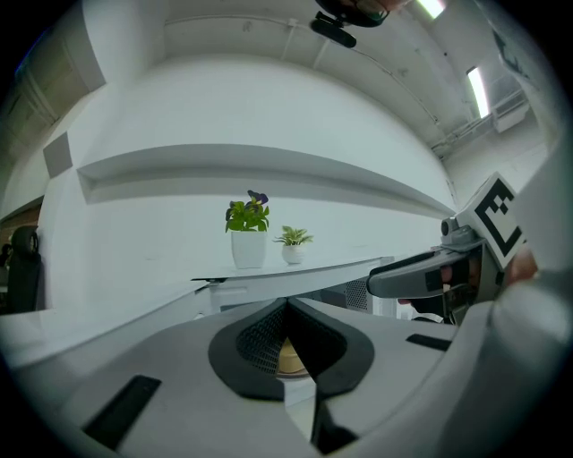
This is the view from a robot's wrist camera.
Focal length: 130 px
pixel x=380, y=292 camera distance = 11.9 cm
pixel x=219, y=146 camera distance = 46.6 cm
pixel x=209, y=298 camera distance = 11.1 cm
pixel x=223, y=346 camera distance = 4.5 cm
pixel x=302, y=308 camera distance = 8.9 cm
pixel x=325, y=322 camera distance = 6.8 cm
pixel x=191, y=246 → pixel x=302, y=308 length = 56.7 cm
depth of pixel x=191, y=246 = 49.0 cm
